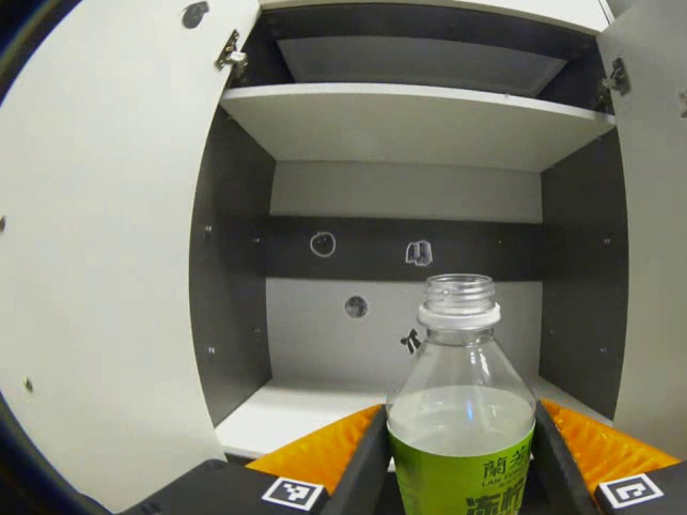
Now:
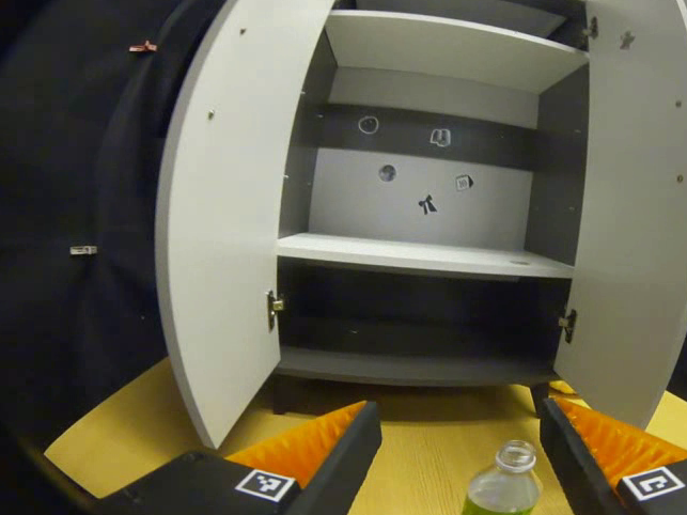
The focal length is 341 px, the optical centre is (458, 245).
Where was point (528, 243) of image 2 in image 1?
[544, 373]
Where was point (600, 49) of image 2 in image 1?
[635, 111]
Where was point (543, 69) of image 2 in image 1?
[545, 141]
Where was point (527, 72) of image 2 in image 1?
[523, 146]
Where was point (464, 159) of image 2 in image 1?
[451, 279]
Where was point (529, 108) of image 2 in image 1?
[530, 195]
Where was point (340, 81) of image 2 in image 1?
[281, 183]
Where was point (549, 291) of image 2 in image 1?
hidden
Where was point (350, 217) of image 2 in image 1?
[321, 364]
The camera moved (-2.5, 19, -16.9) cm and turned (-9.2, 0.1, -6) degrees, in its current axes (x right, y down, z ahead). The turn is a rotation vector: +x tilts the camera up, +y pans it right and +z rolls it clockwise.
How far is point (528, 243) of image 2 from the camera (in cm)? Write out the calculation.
Same point in image 1: (544, 373)
Lens distortion: too large to triangulate
Estimated depth ≈ 77.9 cm
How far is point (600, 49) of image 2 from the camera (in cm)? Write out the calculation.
Same point in image 1: (635, 111)
Lens distortion: too large to triangulate
Estimated depth ≈ 48.0 cm
